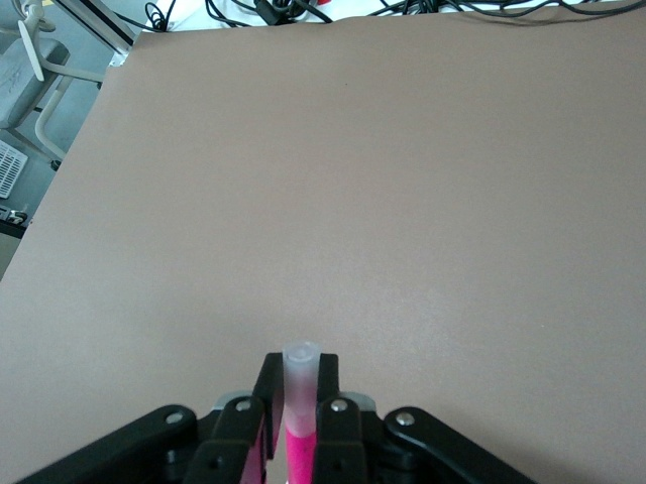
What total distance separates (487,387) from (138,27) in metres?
0.759

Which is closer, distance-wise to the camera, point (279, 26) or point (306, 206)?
point (306, 206)

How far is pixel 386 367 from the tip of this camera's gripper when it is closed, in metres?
0.170

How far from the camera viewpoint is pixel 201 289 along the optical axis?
0.427 m

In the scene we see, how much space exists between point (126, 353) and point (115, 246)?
14.7 cm

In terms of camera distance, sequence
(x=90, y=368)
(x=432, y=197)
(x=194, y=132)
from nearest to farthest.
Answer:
(x=432, y=197) < (x=90, y=368) < (x=194, y=132)

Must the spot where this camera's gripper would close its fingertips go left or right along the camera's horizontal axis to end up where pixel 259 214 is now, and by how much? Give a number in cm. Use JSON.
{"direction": "left", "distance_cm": 6.2}

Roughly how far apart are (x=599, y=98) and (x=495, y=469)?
1.131 ft

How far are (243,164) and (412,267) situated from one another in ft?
0.798

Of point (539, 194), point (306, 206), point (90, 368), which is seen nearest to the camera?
point (539, 194)

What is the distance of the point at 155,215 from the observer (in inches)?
19.63

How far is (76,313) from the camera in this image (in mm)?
496

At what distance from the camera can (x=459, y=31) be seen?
402mm

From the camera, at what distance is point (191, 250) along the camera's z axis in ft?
1.489

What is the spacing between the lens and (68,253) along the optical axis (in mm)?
543

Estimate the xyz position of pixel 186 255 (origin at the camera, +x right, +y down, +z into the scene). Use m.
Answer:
(-0.163, 0.011, 0.454)

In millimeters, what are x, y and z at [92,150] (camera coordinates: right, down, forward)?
(-365, -149, 606)

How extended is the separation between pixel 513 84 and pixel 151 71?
0.536 meters

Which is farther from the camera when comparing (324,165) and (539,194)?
(324,165)

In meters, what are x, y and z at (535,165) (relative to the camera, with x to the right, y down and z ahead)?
(0.175, -0.067, 0.324)

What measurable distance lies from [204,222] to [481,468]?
41.8 centimetres

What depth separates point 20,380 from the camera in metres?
0.495

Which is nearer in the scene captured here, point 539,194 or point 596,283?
point 596,283

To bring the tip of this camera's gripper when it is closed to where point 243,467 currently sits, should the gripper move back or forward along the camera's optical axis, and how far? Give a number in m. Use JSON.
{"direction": "back", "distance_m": 0.078}

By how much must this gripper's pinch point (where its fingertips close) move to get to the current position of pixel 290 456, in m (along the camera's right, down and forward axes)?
(-0.006, 0.032, 0.010)

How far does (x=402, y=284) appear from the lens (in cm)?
33.7

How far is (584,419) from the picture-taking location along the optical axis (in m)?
0.256
